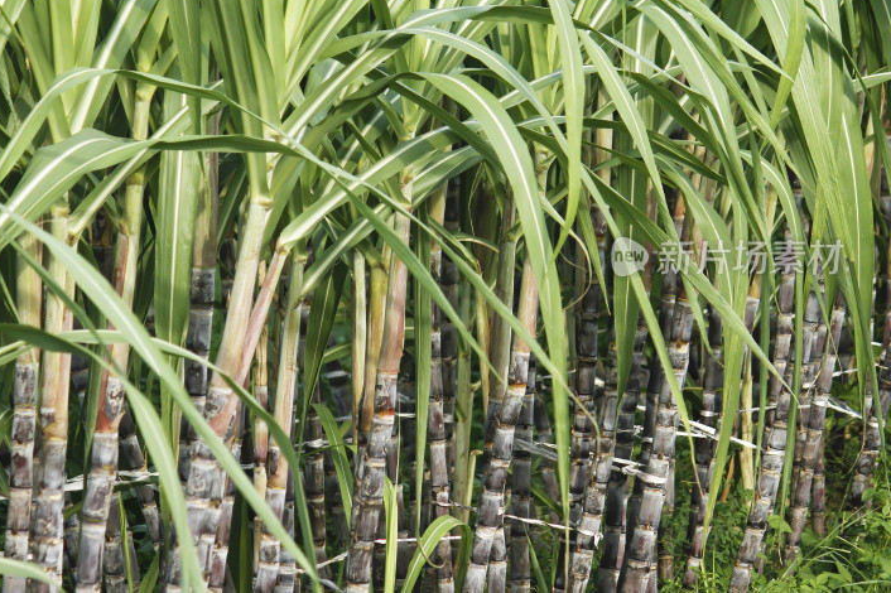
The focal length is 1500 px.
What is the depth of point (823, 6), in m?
2.356
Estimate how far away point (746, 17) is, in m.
2.633
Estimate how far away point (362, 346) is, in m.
2.574
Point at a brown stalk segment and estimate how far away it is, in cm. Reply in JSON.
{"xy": [226, 405], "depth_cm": 214.9}
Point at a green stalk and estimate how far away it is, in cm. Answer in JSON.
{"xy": [53, 419], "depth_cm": 220.0}
